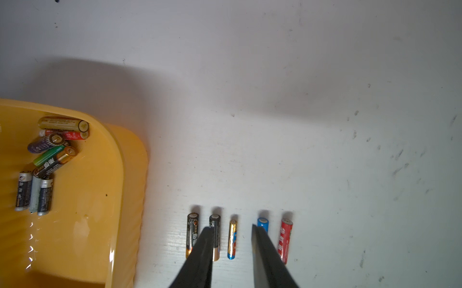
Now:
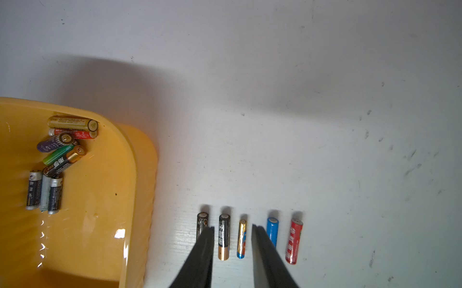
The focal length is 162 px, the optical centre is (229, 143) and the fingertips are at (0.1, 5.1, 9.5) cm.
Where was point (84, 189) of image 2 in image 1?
[74, 190]
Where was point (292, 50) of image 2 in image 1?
[280, 53]
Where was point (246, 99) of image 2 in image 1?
[236, 100]
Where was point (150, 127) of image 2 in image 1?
[141, 128]
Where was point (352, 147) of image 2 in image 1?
[340, 147]
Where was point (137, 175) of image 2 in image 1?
[124, 175]
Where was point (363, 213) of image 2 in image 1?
[352, 212]
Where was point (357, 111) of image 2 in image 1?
[345, 112]
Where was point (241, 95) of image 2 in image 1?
[231, 97]
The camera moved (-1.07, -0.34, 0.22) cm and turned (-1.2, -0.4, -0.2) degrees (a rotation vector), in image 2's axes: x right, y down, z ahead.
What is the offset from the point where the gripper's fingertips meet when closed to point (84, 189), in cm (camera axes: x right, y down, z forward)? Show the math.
Same point in image 1: (74, 190)
Lens distortion: small
Corrected for the turn = (74, 190) rotated by (1.2, 0.4, 0.2) degrees = (77, 186)
Disparity in x = 77 - 84 = -7 px, too small to triangulate
Depth by eye ≈ 20.0 cm
Right of the camera ≈ -18.0 cm
Down from the camera ≈ 5.4 cm
Offset = (right, down, depth) - fingertips = (-18.0, 5.4, 20.0) - (0.1, 5.1, 9.5) = (-18.1, 0.3, 10.5) cm
If I closed now, would that point be between the fingertips? no
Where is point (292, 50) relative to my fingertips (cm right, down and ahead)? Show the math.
Same point in image 1: (280, 53)
Lens distortion: small
Corrected for the turn = (280, 53) rotated by (1.2, 0.4, 0.2) degrees = (282, 48)
Disparity in x = 282 - 292 = -10 px
Pixels from centre = 282 - 229 = 53 px
Depth = (focal length × move right - pixels from centre × move ahead) / disparity = (162 × (-1.07) - 53 × 0.22) / (-10) = (-173.34 - 11.66) / (-10) = -185 / (-10) = 18.5 cm
Right of the camera ≈ 7.1 cm
Down from the camera ≈ -9.9 cm
Offset = (right, down, depth) - fingertips = (7.1, -9.9, 18.5) - (0.1, 5.1, 9.5) = (7.0, -15.0, 9.0) cm
If I closed now, would that point be between the fingertips? no
